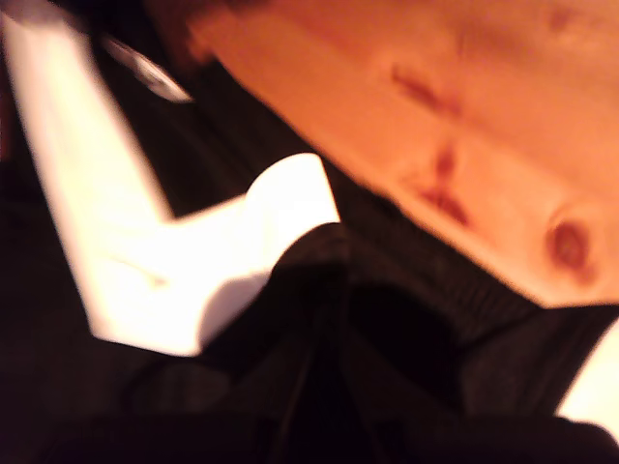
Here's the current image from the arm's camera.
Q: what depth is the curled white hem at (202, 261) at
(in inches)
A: ~8.7 inches
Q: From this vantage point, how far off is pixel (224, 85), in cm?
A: ~28.0 centimeters
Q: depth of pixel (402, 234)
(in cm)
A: ~21.8 centimeters
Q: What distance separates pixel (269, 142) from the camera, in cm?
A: ~25.5 centimeters
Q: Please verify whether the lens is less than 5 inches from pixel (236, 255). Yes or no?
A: no
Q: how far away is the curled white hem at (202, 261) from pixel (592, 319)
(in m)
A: ~0.174 meters
